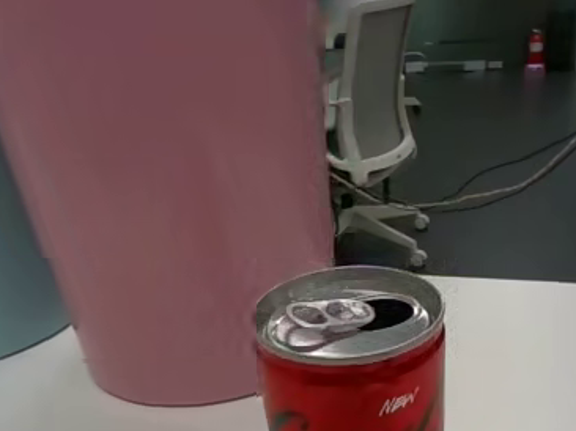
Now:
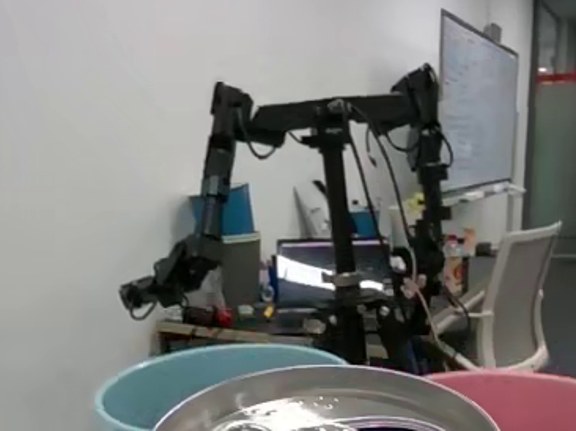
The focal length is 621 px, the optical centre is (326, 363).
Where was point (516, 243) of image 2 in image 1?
[368, 13]
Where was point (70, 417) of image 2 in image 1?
out of view
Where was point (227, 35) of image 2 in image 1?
out of view
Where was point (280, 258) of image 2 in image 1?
hidden
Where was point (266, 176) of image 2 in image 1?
out of view
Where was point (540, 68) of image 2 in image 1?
out of view
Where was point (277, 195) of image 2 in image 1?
out of view
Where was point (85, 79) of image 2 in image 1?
out of view
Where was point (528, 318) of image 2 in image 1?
[391, 106]
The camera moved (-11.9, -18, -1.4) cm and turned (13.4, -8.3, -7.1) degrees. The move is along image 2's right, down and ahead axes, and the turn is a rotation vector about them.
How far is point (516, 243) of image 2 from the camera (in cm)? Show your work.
In image 1: (368, 13)
Lens distortion: too large to triangulate
Depth by eye ≈ 209.0 cm
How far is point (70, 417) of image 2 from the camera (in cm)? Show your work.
In image 1: out of view, so can't triangulate
Depth by eye ≈ 169.1 cm
